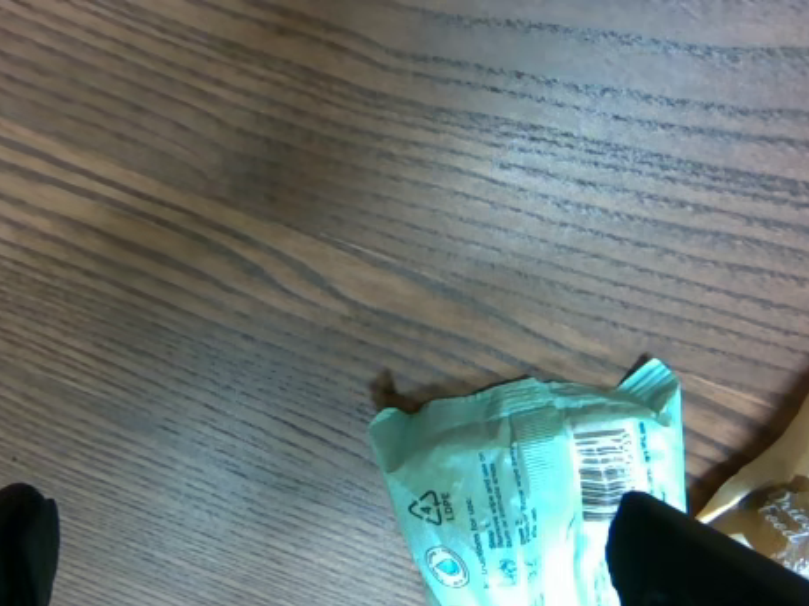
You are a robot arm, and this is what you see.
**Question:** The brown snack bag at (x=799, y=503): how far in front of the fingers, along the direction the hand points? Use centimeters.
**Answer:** 3.7 cm

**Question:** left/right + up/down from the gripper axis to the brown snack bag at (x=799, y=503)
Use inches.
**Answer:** 4.8 in to the right, 1.3 in down

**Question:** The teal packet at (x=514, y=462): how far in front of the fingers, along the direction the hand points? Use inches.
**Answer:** 1.7 in

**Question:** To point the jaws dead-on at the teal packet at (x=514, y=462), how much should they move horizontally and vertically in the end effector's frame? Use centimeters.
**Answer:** 5.0 cm to the right, 2.6 cm down

